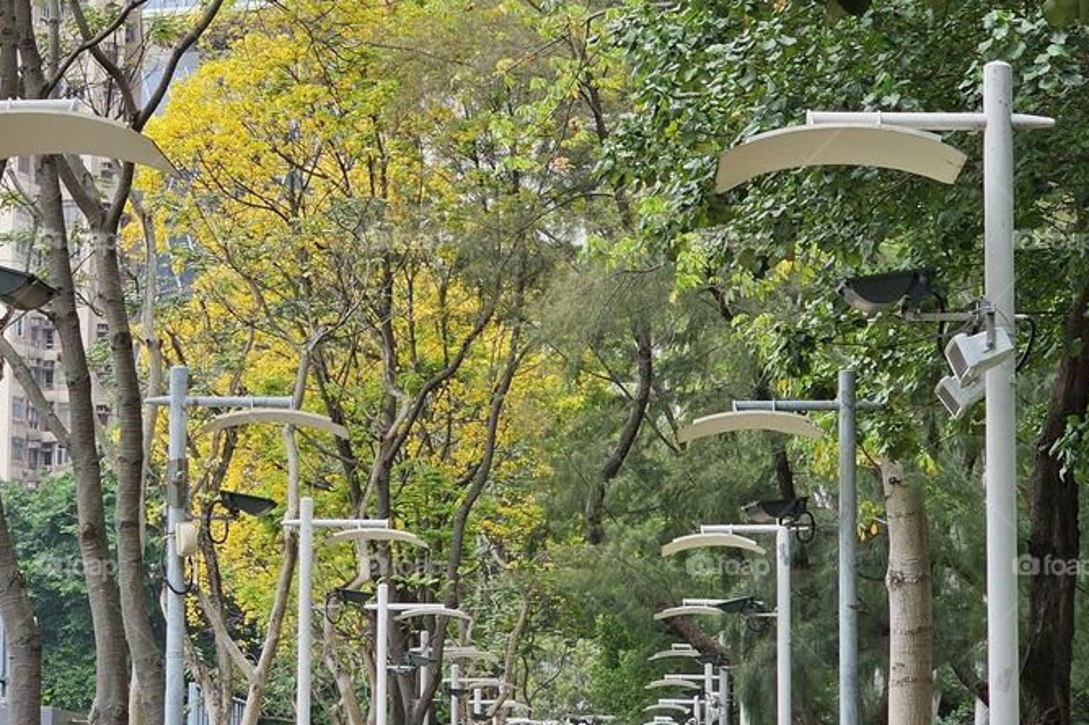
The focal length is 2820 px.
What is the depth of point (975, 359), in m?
12.883
